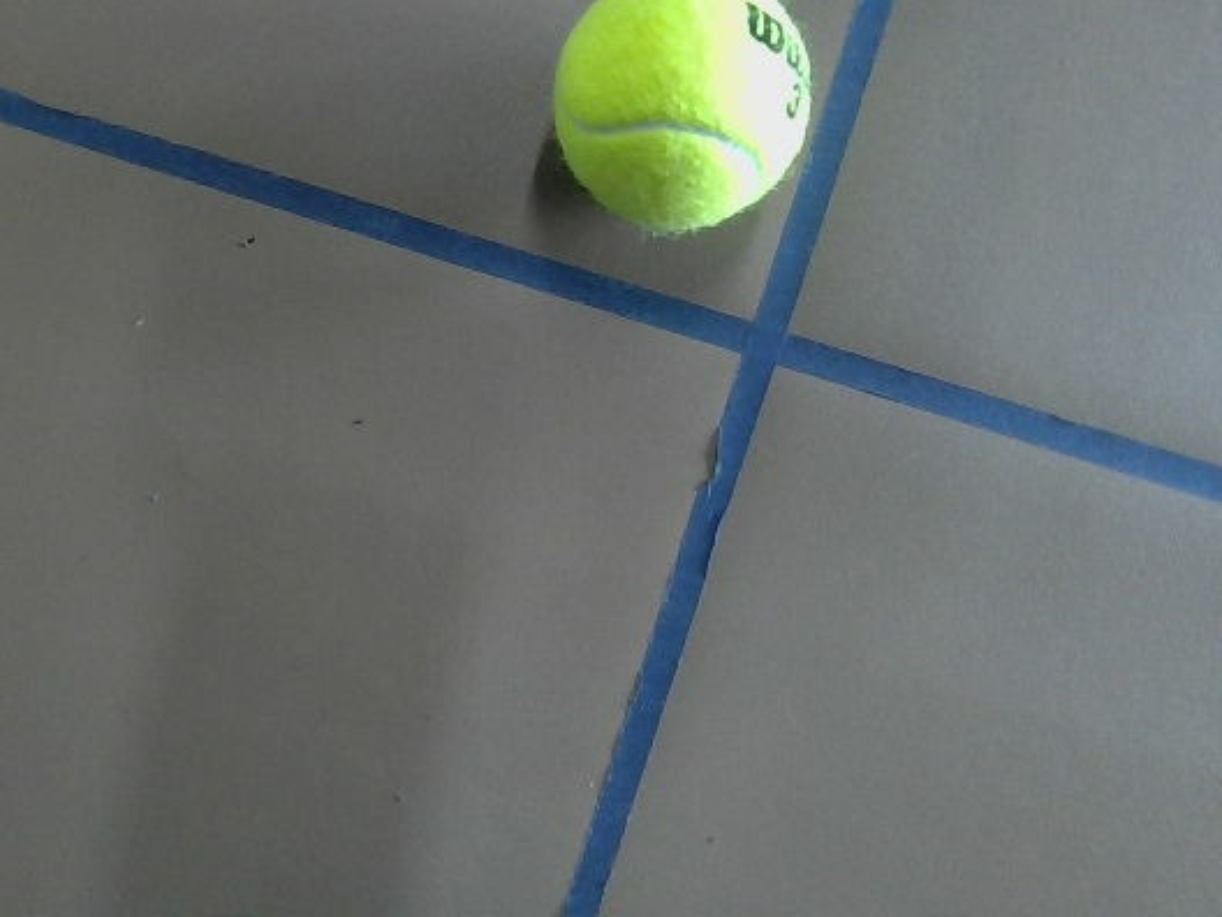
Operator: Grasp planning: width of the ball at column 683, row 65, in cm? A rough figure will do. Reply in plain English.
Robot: The span of the ball at column 683, row 65 from edge to edge is 7 cm.
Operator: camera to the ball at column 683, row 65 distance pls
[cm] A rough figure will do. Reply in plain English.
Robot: From the viewpoint of this photo, the ball at column 683, row 65 is 26 cm away.
